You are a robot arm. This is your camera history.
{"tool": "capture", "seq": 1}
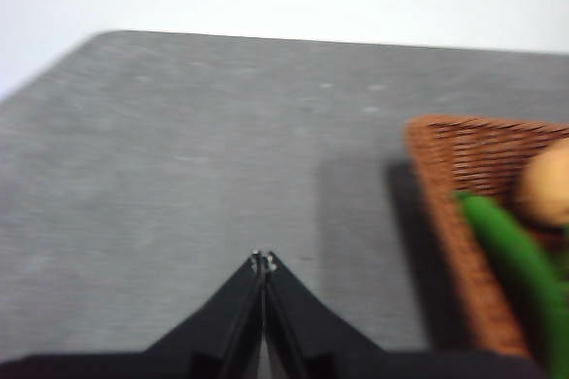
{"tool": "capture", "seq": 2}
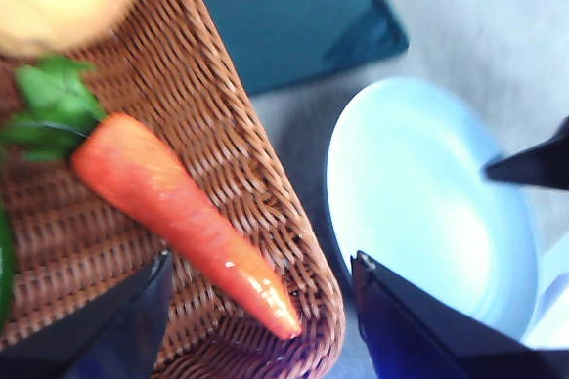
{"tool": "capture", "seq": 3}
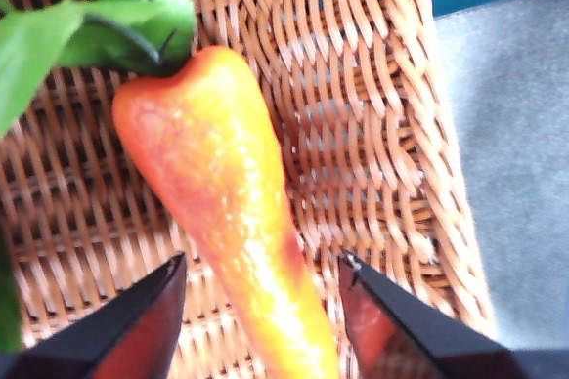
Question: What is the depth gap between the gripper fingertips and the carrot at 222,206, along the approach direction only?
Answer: Something like 0.2 inches.

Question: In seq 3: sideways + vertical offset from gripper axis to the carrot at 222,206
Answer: 0.5 inches to the left and 0.8 inches up, then it's aligned.

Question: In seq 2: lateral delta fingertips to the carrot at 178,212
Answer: 1.7 inches to the left or so.

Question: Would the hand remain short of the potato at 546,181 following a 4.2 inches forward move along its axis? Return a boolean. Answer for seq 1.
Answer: True

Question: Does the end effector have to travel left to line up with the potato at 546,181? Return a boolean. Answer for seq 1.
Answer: False

